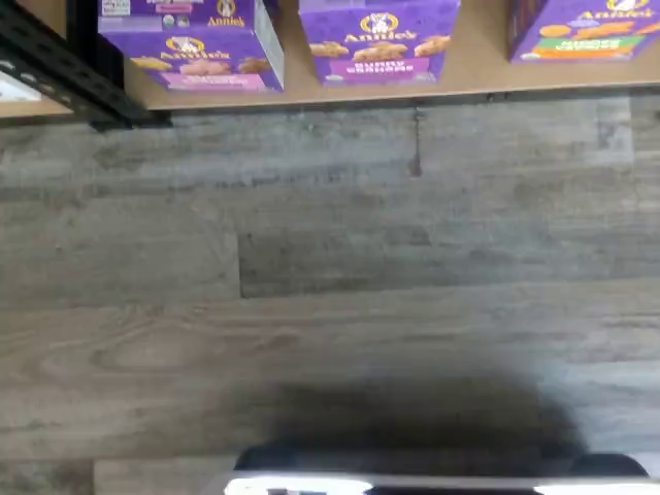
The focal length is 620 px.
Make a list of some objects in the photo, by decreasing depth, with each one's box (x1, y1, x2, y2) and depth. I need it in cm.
1. wooden shelf: [126, 0, 660, 109]; 72.5 cm
2. purple cracker box: [508, 0, 660, 62]; 62.5 cm
3. purple cracker box: [300, 0, 460, 86]; 60.0 cm
4. purple cracker box: [99, 0, 284, 92]; 57.3 cm

